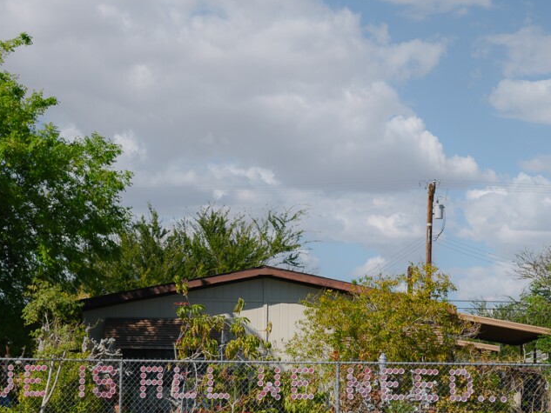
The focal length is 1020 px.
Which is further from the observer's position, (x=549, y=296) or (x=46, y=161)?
(x=549, y=296)

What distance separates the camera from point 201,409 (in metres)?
16.5

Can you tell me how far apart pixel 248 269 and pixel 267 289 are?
73 cm

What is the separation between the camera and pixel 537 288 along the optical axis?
42602 mm

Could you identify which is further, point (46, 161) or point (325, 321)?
point (46, 161)

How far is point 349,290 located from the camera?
2340cm

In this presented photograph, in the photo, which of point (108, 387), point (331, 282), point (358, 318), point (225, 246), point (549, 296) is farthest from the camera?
point (225, 246)

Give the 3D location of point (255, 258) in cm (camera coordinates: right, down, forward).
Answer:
(-96, 248, 4869)

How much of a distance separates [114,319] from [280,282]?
4.02 m

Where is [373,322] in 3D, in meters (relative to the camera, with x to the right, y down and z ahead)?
(1.82, 2.15, 19.22)

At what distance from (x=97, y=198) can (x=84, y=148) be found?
150cm

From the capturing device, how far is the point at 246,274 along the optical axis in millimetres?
23875

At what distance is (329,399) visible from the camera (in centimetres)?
1675

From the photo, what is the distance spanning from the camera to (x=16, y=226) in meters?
25.6

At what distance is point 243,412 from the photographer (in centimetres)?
1636

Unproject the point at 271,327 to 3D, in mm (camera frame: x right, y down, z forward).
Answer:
(-102, 2631, 22361)

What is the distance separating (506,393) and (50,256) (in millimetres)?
12310

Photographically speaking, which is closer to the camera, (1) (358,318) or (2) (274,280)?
(1) (358,318)

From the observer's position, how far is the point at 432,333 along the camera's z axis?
19.2m

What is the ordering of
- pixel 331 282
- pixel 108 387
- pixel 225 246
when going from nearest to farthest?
pixel 108 387
pixel 331 282
pixel 225 246

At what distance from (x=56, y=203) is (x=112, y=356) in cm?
812

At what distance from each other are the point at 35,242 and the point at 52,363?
10.1 meters

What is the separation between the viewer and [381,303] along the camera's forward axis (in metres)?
19.3
